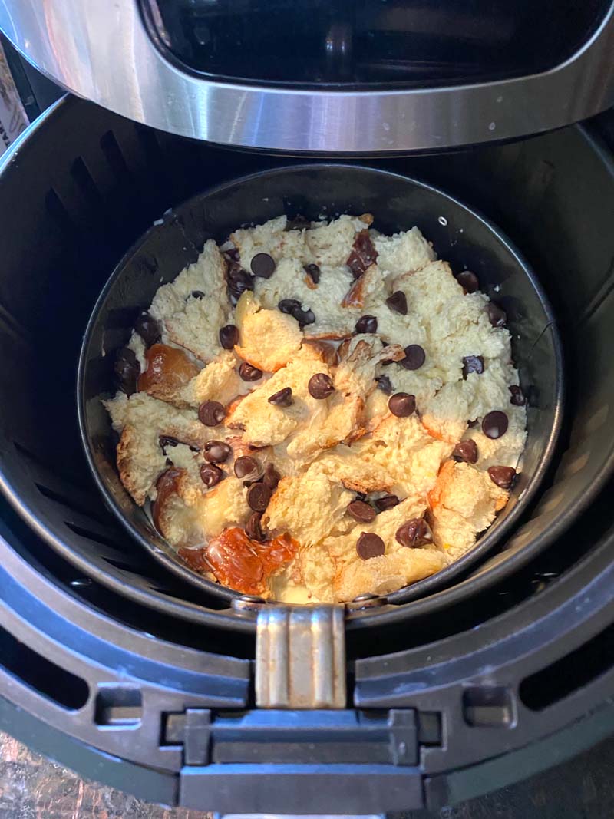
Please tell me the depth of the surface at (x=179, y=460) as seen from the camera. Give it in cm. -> That's 40.8 centimeters.
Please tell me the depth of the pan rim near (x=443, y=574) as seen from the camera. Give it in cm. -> That's 35.2 centimeters.
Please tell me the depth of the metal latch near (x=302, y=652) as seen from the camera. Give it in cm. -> That's 29.4 centimeters.
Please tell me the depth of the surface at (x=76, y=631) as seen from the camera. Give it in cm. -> That's 29.6 centimeters.
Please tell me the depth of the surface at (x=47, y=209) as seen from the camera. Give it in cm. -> That's 37.9 centimeters.
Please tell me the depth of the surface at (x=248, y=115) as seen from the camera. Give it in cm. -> That's 29.7 centimeters.
